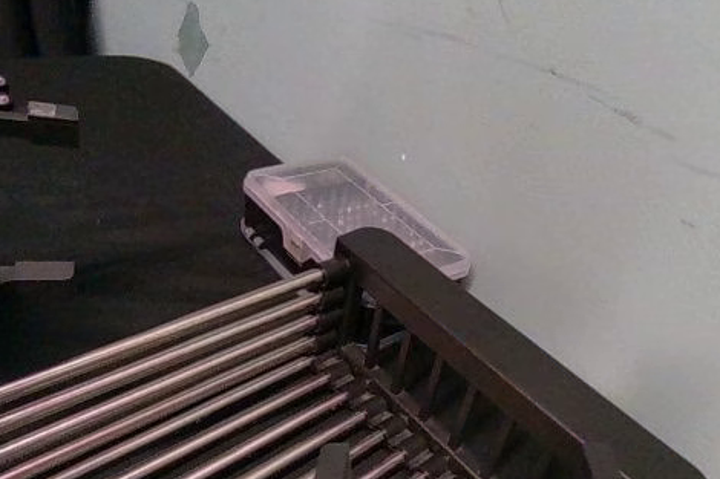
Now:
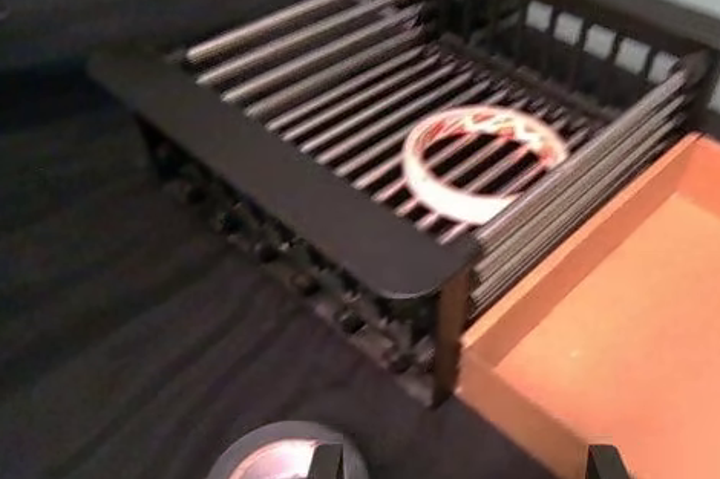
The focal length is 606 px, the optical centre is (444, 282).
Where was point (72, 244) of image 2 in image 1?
out of view
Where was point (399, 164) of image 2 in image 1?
out of view
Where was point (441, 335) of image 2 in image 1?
out of view
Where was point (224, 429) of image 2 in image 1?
out of view
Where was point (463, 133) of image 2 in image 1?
out of view
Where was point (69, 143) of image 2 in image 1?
out of view
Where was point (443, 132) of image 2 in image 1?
out of view
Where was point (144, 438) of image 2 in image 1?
out of view
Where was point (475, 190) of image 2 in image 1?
out of view
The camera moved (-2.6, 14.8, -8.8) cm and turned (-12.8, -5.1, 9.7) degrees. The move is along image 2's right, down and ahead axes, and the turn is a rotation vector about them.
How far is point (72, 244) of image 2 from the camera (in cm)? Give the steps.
Match in image 1: out of view, so can't triangulate
Depth ~ 31.6 cm
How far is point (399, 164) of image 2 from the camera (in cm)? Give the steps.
Match in image 1: out of view, so can't triangulate
Depth ~ 35.7 cm
